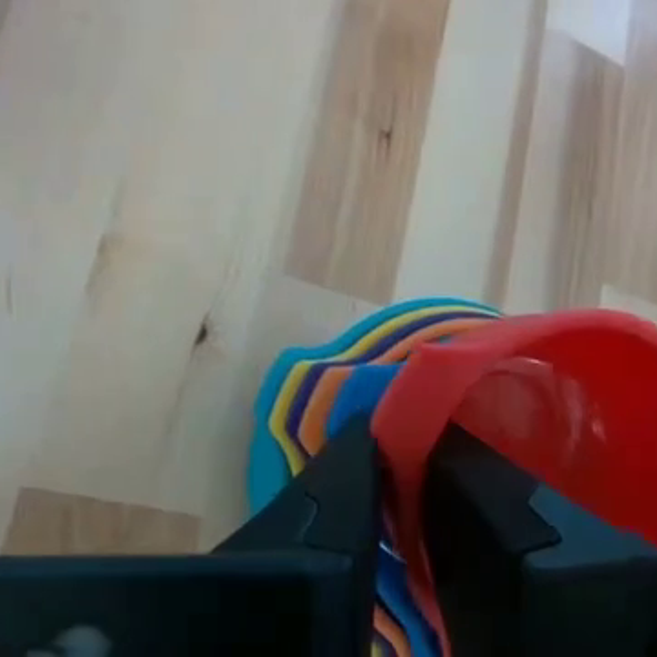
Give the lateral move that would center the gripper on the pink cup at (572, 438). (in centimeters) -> right: 3.8
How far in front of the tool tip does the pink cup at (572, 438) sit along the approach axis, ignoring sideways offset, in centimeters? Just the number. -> 1.0
